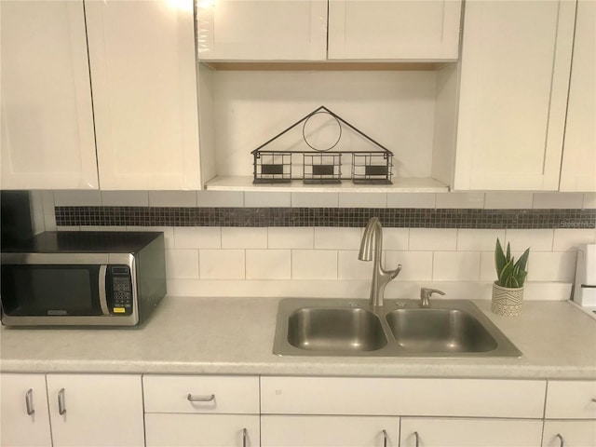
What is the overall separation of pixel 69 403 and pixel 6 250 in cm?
59

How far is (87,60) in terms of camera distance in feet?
5.01

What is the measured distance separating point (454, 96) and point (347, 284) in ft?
2.87

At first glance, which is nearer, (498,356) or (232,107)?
(498,356)

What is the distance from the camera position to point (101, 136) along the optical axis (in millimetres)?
1578

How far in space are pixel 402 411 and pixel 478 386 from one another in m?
0.25

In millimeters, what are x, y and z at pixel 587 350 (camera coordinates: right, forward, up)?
(965, 1527, -424)

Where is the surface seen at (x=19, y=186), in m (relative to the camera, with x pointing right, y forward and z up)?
(-0.98, 1.60, 0.13)

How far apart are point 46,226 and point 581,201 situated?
7.48 feet

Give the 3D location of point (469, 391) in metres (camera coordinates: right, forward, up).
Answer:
(0.55, 1.46, -0.54)

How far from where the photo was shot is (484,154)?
1584 millimetres

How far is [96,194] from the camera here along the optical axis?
195 cm

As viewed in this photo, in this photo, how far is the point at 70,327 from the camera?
1.67 m

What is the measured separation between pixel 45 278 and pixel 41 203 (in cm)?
46

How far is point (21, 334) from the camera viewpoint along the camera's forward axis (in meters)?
1.63

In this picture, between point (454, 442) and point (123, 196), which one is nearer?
point (454, 442)

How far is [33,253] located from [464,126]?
61.8 inches

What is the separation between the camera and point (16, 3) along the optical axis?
1.50m

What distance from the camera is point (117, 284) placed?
162 cm

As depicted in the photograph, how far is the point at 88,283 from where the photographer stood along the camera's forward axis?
5.34 ft
